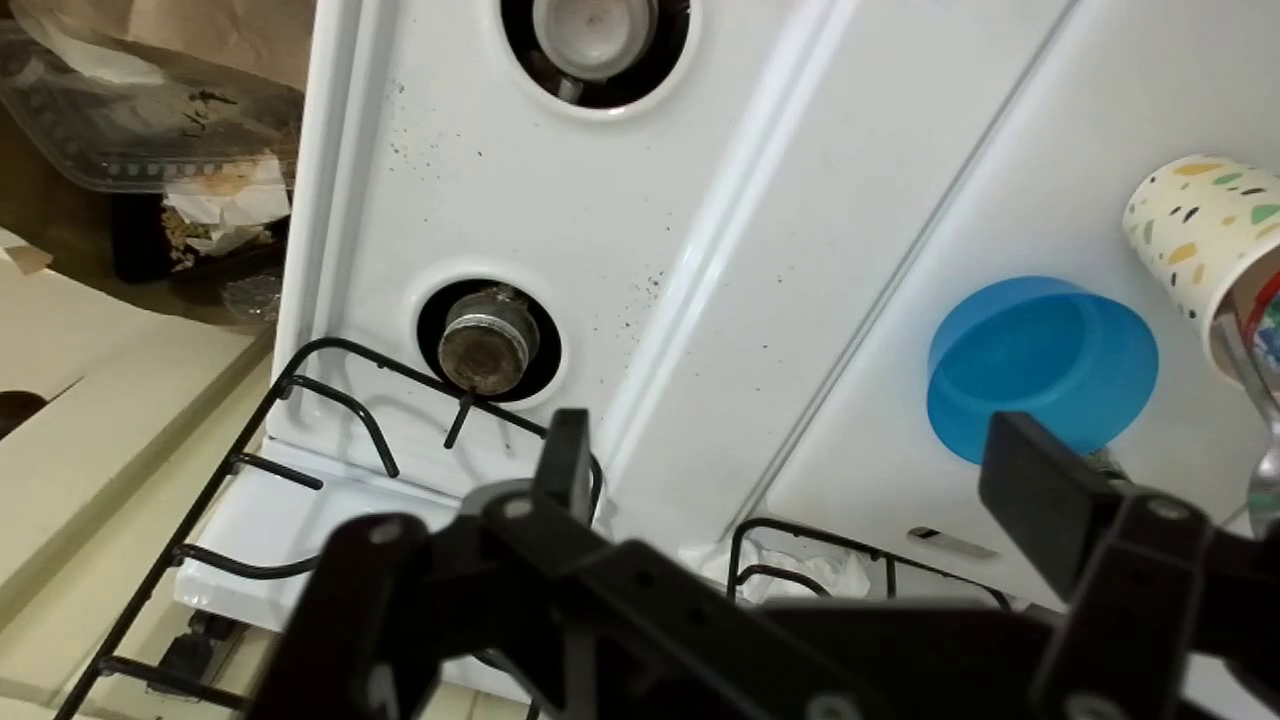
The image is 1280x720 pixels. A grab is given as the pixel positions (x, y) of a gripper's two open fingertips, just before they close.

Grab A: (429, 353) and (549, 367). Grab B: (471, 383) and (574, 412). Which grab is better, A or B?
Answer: A

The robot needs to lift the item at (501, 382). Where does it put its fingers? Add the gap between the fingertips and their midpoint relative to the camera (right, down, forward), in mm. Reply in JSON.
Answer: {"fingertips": [[427, 340], [545, 374]], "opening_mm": 85, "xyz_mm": [-109, -4, 504]}

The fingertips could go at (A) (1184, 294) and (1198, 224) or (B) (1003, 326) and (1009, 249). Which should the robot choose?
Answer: B

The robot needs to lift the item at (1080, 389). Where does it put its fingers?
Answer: [[1009, 324], [1025, 246]]

